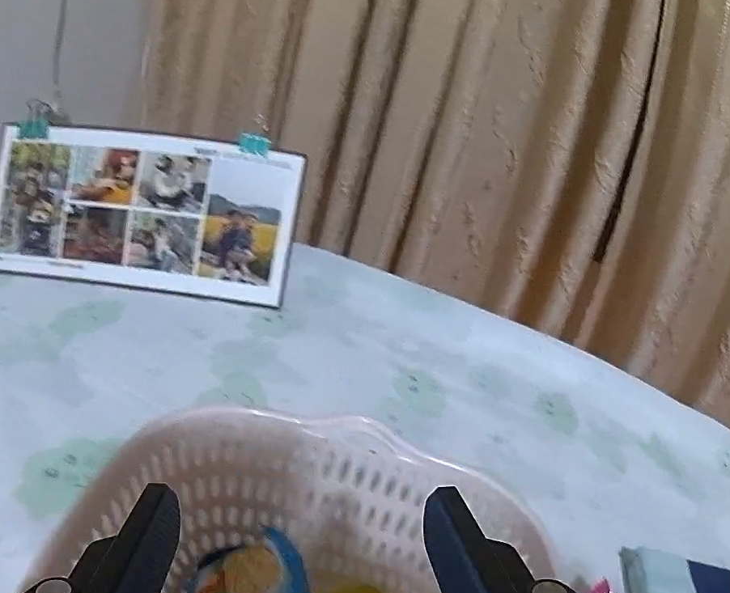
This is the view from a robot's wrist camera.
Q: What's farther from the viewpoint: the point at 522,69 or the pale perforated basket seen at 217,463?
A: The point at 522,69.
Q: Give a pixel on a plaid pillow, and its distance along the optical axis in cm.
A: I don't see a plaid pillow.
